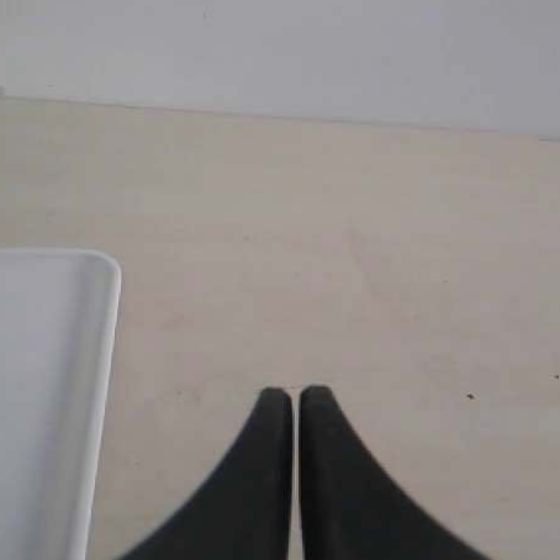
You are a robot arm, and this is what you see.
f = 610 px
The tray at <12, 328> sits 30.2 centimeters from the gripper's fingertips.
